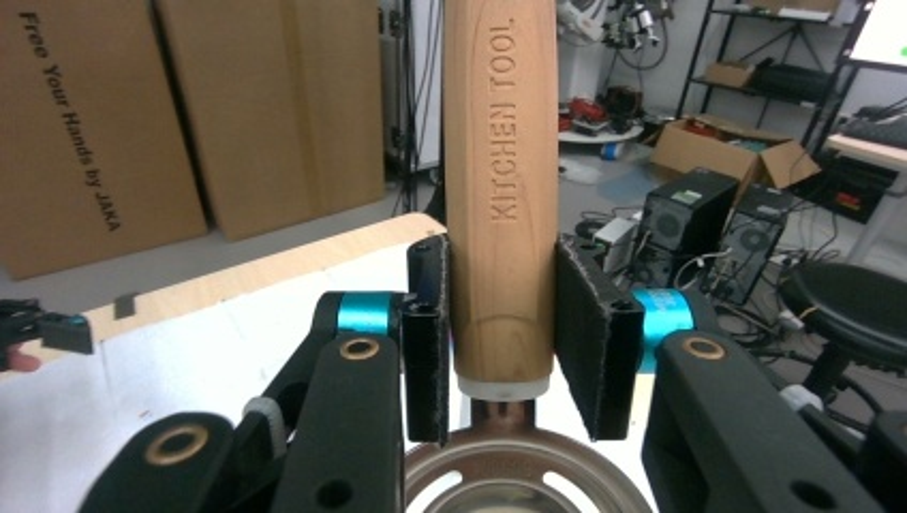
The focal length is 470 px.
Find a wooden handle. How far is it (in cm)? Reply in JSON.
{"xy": [499, 30], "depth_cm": 9.1}
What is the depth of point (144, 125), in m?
1.583
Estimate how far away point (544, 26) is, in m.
0.094
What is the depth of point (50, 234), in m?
1.550
